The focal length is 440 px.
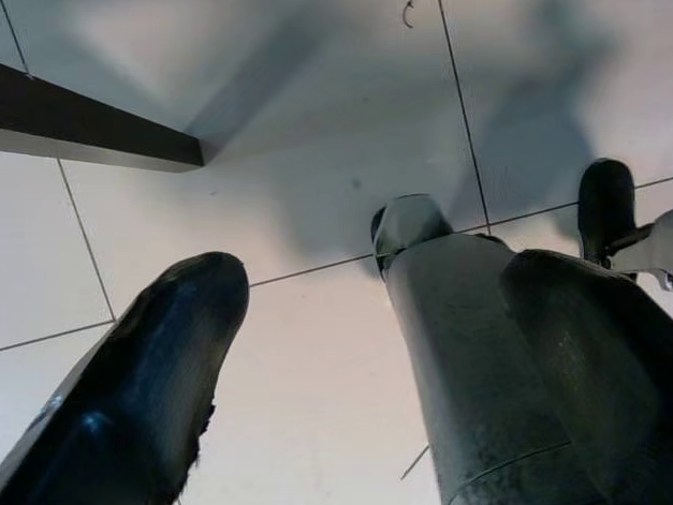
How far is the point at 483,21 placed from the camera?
552 millimetres

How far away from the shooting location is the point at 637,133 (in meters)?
0.56

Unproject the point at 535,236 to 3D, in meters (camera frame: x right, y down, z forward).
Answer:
(0.271, -0.022, 0.585)

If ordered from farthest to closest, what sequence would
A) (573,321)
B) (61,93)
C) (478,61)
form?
1. (478,61)
2. (61,93)
3. (573,321)

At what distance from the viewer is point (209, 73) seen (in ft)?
1.86

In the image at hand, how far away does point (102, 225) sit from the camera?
0.60 metres

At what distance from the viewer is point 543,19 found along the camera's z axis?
54.7 centimetres

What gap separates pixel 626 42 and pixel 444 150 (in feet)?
0.87

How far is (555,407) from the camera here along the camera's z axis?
0.279ft

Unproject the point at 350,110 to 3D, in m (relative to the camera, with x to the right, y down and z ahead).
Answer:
(0.019, -0.187, 0.571)

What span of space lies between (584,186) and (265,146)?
0.43 metres

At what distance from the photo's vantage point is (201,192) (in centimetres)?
58.7

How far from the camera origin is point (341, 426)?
62.2 centimetres

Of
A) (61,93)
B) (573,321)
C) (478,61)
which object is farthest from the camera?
(478,61)

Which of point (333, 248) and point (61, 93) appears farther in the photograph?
point (333, 248)

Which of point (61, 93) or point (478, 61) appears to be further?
point (478, 61)

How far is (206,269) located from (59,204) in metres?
0.62

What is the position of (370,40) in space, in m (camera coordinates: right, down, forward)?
(0.045, -0.277, 0.560)

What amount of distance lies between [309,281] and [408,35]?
350 mm

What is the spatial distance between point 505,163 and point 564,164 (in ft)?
0.26

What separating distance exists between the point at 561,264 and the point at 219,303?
6.8 centimetres

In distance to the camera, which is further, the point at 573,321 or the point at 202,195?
the point at 202,195

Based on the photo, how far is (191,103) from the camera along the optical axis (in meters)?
0.57
